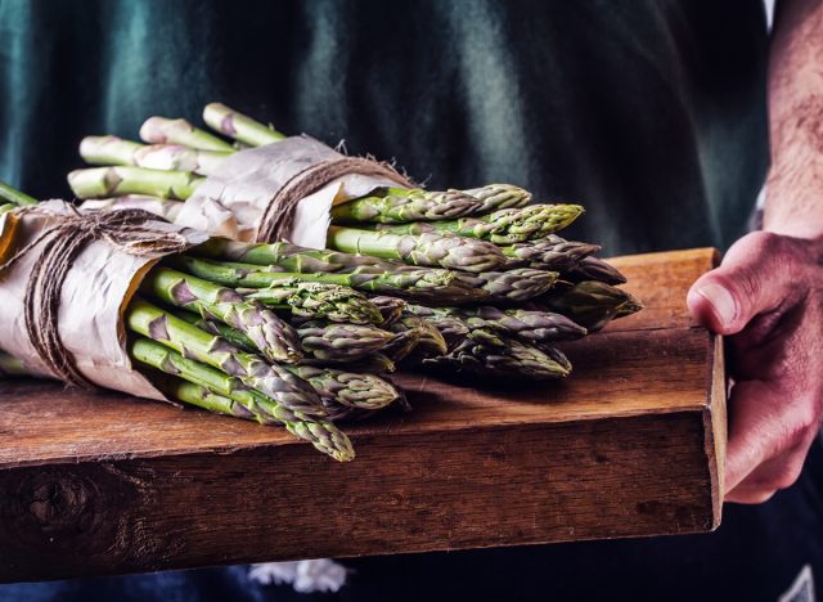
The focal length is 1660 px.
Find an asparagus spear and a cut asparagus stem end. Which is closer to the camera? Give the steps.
Asparagus spear: at (361, 282), depth ≈ 55.4 cm
Cut asparagus stem end: at (239, 126), depth ≈ 72.0 cm
Depths: 55.4 < 72.0
Closer to the camera: asparagus spear
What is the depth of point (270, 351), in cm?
53.3
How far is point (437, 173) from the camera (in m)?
0.81
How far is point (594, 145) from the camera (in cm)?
81.6
